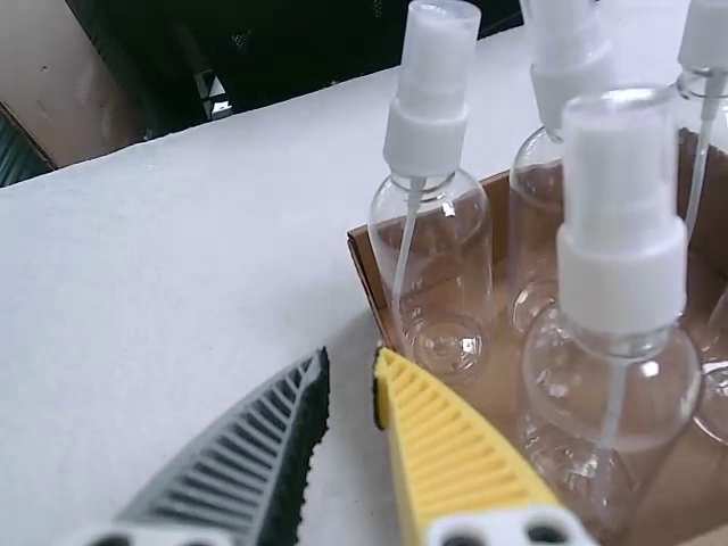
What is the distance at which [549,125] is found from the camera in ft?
0.505

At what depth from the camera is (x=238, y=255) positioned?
0.300 meters

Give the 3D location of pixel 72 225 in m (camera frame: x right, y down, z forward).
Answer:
(-0.201, -0.034, 0.353)

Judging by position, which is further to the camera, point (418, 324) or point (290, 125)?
point (290, 125)

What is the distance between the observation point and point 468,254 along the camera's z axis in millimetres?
169

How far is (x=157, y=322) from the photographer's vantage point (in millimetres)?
279

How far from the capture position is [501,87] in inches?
13.93

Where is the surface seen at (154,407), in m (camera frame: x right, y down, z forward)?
(-0.100, 0.063, 0.244)

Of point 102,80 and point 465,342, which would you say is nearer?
point 465,342

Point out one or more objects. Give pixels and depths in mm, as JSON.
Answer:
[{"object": "capped bottles", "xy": [432, 228], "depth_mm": 159}]

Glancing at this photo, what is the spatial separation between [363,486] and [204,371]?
10.0 centimetres

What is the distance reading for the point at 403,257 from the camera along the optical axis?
16.8cm

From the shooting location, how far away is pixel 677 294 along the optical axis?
0.095 metres

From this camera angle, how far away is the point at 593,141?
86 mm

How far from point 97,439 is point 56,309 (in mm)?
102

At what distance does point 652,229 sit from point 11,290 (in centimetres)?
35.8

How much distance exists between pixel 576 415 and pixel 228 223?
25.2 centimetres

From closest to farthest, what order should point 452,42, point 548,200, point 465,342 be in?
point 452,42
point 548,200
point 465,342
